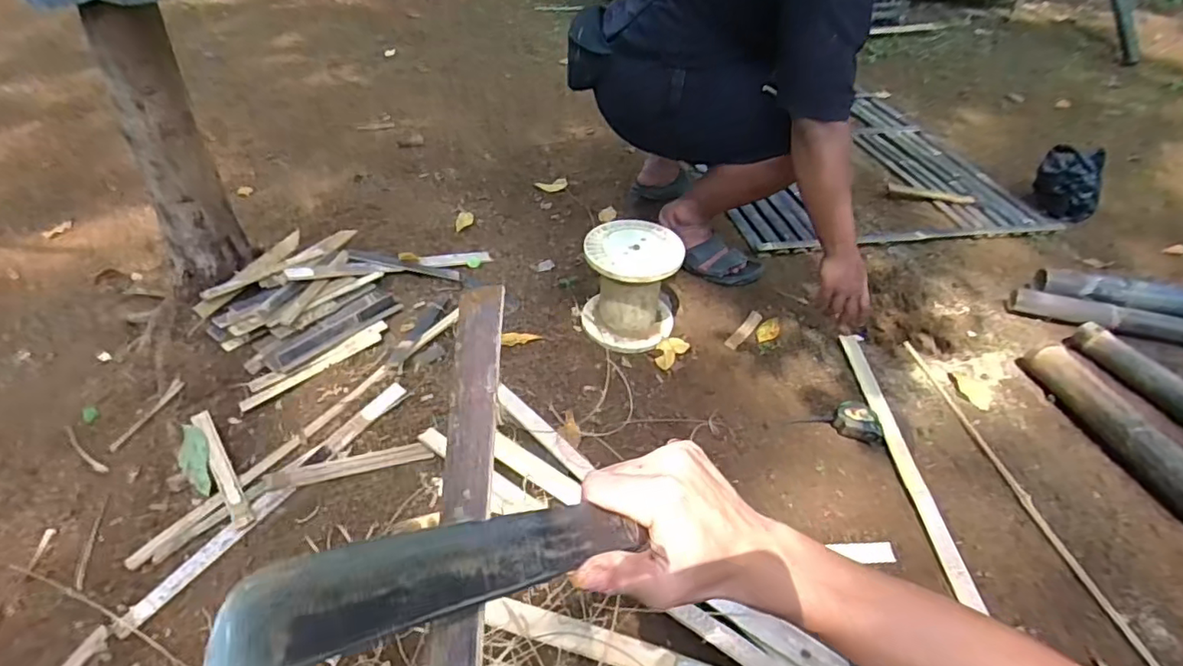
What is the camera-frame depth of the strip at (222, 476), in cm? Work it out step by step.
Edge pixels: (197, 413), (245, 525)
Real span across the line of sight ≈ 18.9 cm
Apparent span = √((245 - 197)² + (525 - 413)²) = 122 px
Focal length ≈ 600 px
Distance from the camera = focal length · real span / apparent span = 600 · 18.9 / 122 = 93.0 cm
